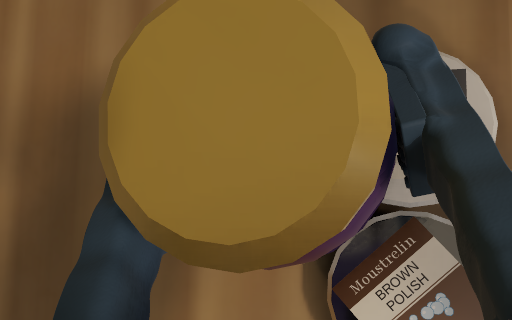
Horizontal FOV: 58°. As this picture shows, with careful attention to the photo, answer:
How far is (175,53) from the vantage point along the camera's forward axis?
0.258 ft

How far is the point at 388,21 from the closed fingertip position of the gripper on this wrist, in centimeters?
12.5

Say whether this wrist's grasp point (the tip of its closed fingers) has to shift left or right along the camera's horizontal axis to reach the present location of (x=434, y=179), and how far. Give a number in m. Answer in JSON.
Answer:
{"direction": "right", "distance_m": 0.031}

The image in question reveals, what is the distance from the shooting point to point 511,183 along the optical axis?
0.075m

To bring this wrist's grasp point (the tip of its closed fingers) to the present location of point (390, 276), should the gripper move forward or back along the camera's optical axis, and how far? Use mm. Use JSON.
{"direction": "forward", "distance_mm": 61}

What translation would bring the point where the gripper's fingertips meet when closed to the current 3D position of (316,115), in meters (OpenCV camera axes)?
(0.003, 0.008, -0.063)

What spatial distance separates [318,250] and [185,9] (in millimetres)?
54

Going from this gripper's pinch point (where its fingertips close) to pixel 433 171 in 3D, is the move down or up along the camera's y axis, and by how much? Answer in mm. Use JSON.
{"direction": "down", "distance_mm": 17}

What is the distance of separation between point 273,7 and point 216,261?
0.043 m

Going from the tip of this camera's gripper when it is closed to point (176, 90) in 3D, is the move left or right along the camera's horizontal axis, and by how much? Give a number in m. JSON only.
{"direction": "left", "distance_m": 0.020}

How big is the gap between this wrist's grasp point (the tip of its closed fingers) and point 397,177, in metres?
0.088

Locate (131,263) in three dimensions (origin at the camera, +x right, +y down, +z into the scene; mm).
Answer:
(-27, 23, 100)

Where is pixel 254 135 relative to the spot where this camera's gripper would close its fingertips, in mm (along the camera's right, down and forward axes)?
(-6, 11, -61)

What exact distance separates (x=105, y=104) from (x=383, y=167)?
2.18 inches

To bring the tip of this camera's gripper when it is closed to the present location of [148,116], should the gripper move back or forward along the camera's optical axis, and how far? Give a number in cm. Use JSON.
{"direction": "back", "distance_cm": 5.6}

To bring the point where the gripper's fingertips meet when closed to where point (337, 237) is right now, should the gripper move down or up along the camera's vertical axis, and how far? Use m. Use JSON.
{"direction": "down", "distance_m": 0.031}

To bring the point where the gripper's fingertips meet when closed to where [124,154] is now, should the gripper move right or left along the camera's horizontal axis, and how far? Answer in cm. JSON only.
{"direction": "left", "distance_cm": 2.9}

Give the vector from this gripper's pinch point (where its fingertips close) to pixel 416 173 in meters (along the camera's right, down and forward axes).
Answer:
(0.029, 0.018, -0.033)

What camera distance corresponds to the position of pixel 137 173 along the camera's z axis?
0.256ft

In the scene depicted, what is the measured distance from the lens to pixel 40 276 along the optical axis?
263mm
